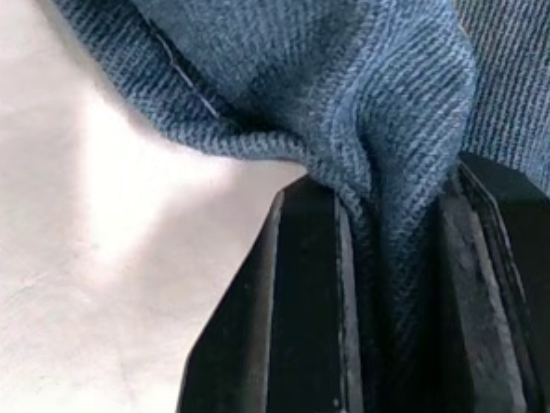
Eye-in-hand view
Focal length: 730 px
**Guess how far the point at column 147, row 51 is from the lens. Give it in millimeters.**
89 mm

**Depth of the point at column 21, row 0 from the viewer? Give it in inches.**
3.5 in

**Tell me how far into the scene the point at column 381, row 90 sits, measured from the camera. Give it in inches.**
3.0 in

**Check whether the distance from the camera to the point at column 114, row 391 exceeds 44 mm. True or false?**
true

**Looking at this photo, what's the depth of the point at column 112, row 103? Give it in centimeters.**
9.4 cm

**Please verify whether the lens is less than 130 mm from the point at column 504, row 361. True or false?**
true

